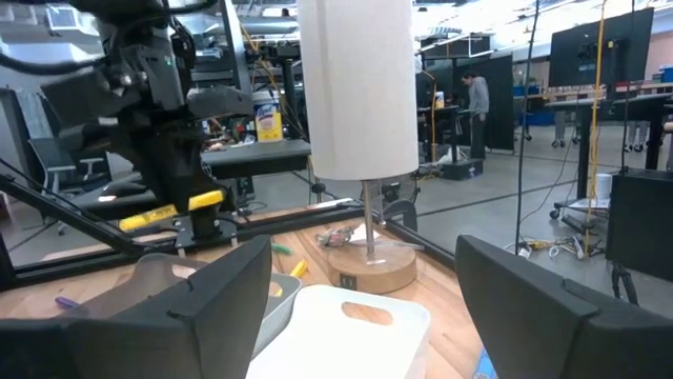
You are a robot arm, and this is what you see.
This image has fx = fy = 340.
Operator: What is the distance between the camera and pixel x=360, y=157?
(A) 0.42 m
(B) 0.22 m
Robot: A
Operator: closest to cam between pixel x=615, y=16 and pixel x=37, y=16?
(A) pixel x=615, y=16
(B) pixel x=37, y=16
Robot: A
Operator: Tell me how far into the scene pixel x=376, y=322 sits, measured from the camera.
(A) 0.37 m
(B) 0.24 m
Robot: A
